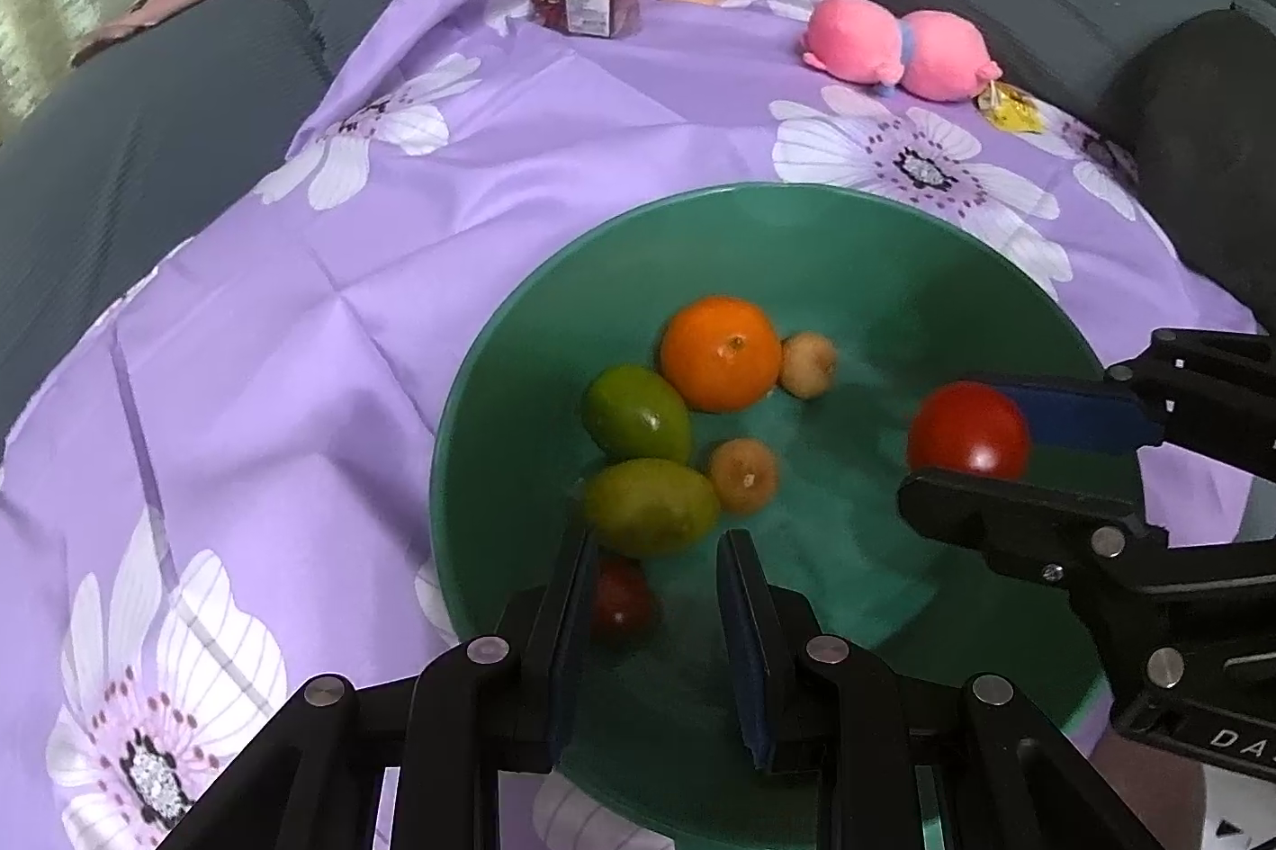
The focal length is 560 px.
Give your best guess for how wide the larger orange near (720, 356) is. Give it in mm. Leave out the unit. 43
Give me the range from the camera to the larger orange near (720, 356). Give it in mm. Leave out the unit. 199
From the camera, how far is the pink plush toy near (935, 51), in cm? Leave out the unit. 36.4
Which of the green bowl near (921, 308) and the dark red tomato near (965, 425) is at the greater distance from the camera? green bowl
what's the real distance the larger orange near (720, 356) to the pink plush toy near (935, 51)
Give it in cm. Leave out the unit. 39.3
